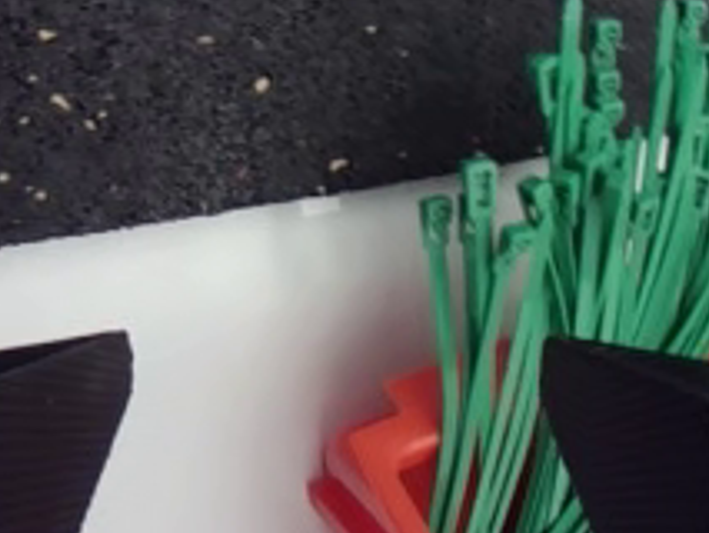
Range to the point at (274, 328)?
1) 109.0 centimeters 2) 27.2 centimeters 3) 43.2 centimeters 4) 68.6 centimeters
2)
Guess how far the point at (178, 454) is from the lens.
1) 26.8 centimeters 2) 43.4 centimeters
1)
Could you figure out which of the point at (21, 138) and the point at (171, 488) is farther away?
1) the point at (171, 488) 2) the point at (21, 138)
1)
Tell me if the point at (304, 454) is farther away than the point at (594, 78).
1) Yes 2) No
1)
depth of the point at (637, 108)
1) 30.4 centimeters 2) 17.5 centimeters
1)
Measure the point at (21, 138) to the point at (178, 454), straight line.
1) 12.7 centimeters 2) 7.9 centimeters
1)
